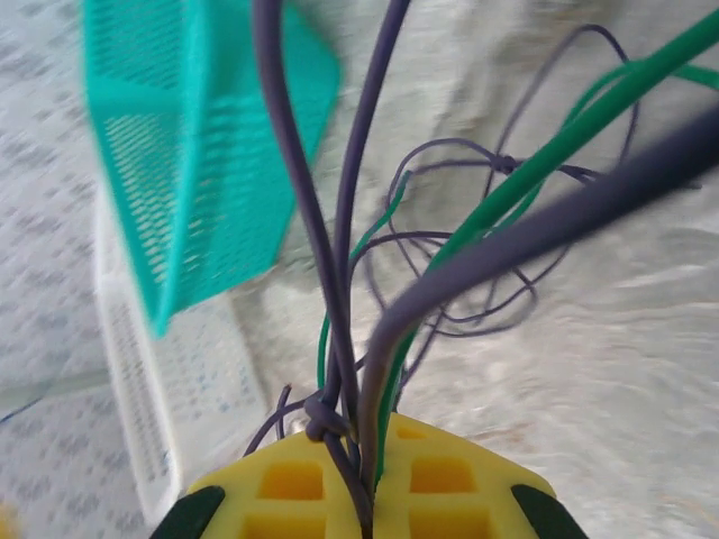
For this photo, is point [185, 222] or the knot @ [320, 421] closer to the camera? The knot @ [320, 421], I think.
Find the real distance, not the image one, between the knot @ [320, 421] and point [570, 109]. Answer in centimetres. Approximately 15.8 cm.
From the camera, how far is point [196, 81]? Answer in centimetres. About 19.6 cm from the camera.
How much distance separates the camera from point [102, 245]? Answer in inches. Depth: 22.5 in.
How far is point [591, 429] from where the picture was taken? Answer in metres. Estimated at 0.178 m.
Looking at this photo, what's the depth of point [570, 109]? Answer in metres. The depth is 0.169 m.
